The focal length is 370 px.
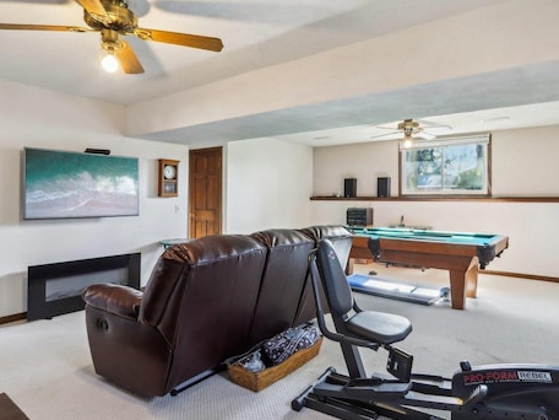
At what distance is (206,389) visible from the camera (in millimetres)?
2438

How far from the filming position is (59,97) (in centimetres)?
407

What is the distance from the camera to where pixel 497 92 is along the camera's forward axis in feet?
8.54

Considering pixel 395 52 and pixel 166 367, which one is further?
pixel 395 52

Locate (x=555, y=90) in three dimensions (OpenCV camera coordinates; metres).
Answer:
(1.95, -0.85, 2.51)

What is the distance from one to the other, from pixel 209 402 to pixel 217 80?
9.18 feet

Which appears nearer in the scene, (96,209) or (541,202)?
(96,209)

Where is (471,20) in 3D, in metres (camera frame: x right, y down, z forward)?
(1.21, -1.20, 2.24)

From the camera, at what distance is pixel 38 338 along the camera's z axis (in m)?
3.35

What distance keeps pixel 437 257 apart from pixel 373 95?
222 cm

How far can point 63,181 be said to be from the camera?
3.92m

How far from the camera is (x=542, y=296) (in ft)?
15.4

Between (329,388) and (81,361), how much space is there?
1.89m

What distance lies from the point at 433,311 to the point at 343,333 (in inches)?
91.2

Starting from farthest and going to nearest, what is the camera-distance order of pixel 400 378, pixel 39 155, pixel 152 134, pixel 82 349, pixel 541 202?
1. pixel 541 202
2. pixel 152 134
3. pixel 39 155
4. pixel 82 349
5. pixel 400 378

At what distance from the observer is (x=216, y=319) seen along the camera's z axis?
2.32m

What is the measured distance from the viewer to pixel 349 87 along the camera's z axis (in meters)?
2.78

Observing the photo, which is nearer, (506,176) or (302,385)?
(302,385)

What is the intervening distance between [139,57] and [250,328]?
2.34 metres

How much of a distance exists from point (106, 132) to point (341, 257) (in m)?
3.22

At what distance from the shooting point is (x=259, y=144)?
672 cm

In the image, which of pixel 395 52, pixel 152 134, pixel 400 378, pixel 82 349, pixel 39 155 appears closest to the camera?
pixel 400 378

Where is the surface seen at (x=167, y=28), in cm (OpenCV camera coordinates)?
(-77, -124, 249)
